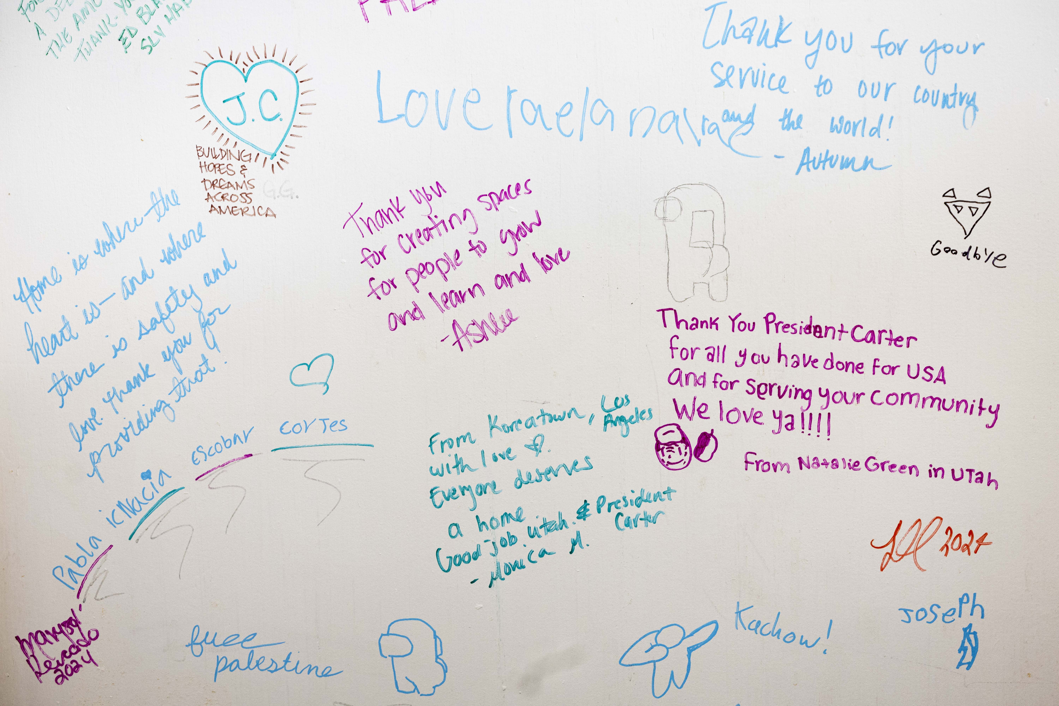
**Question:** how big is the among us character drawing at pixel (695, 240) lengthwise
**Answer:** around 155 millimetres

